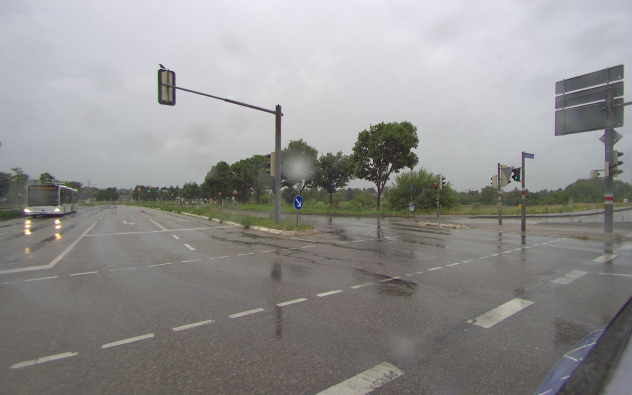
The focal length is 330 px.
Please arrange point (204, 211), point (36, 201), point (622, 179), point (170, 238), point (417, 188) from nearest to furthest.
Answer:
point (170, 238) → point (622, 179) → point (204, 211) → point (36, 201) → point (417, 188)

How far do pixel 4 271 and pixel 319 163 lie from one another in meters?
36.2

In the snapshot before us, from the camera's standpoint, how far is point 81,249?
984cm

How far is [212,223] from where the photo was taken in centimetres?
1890

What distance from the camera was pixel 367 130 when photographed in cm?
3357

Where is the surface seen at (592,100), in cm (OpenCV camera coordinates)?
(1270, -408, 1477)

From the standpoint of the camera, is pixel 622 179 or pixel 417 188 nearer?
pixel 622 179

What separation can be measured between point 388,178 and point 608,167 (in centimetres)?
2149

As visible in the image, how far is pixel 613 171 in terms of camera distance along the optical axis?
537 inches

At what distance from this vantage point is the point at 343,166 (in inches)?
1590

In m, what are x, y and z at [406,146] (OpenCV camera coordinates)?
(9.33, -4.45, 32.16)

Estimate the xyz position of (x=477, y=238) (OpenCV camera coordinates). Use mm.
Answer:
(5668, 1489, 11199)

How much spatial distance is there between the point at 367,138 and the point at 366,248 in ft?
83.8

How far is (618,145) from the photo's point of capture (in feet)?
45.4

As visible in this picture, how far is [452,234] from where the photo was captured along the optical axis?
12.8 meters

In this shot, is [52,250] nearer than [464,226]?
Yes

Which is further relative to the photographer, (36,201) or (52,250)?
(36,201)

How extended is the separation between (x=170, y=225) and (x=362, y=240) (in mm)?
11342

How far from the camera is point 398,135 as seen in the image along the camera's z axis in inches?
1260

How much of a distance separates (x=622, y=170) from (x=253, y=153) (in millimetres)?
54392

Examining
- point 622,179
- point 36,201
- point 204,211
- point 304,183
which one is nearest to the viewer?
point 622,179

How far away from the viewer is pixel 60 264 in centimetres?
742

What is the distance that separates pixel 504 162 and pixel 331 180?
23.6 meters
